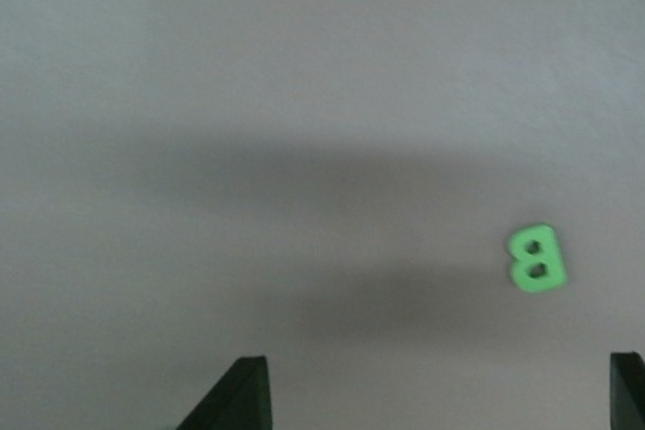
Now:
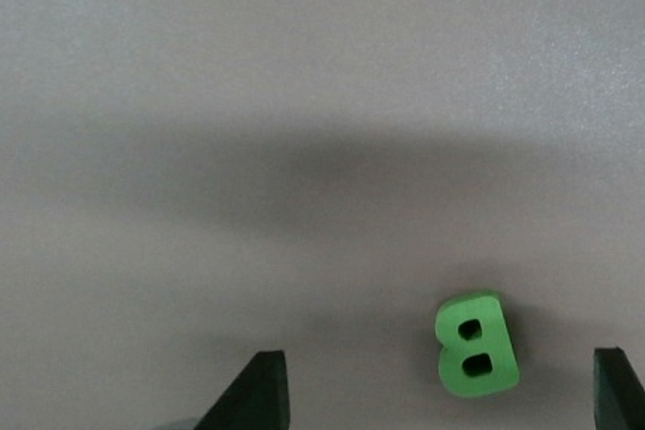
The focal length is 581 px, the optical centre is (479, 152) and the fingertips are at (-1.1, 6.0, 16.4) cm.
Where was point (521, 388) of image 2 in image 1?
[565, 287]
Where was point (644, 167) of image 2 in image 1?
[643, 140]
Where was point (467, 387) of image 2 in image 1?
[531, 285]
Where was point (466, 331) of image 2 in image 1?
[530, 248]
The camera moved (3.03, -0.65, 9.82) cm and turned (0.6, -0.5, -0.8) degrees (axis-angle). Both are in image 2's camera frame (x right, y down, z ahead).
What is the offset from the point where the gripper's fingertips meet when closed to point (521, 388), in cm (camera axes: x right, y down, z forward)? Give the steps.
Match in image 1: (565, 287)
Lens distortion: small
Corrected for the turn = (565, 287) rotated by (-0.6, 0.5, 0.8) degrees = (568, 295)
Parallax in y = 295 - 388 = -93 px
Pixels from centre = 295 - 152 = 143 px
Depth = (focal length * move down - pixels from centre * move ahead) / parallax = (581 * (-0.65) - 143 * 9.82) / (-93) = (-377.65 - 1404.26) / (-93) = -1781.91 / (-93) = 19.2 cm
Right of the camera = (x - centre x) * depth / focal length = (521 - 479) * 19.2 / 581 = 1.4 cm
Down from the camera = (y - centre y) * depth / focal length = (388 - 152) * 19.2 / 581 = 7.8 cm
From the fingertips = (right, down, depth) - fingertips = (1.4, 7.8, 19.2) - (-1.1, 6.0, 16.4) = (2.5, 1.8, 2.8) cm
If I closed now, would that point be between the fingertips? no
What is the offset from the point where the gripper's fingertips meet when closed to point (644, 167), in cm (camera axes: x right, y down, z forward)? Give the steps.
Match in image 1: (643, 140)
Lens distortion: small
Corrected for the turn = (643, 140) rotated by (-0.6, 0.5, 0.8) degrees = (649, 148)
Parallax in y = 148 - 167 = -19 px
Pixels from centre = 148 - 152 = -4 px
Depth = (focal length * move down - pixels from centre * move ahead) / parallax = (581 * (-0.65) - (-4) * 9.82) / (-19) = (-377.65 - (-39.28)) / (-19) = -338.37 / (-19) = 17.8 cm
Right of the camera = (x - centre x) * depth / focal length = (644 - 479) * 17.8 / 581 = 5.1 cm
Down from the camera = (y - centre y) * depth / focal length = (167 - 152) * 17.8 / 581 = 0.5 cm
From the fingertips = (right, down, depth) - fingertips = (5.1, 0.5, 17.8) - (-1.1, 6.0, 16.4) = (6.2, -5.5, 1.4) cm
If I closed now, would that point be between the fingertips? no
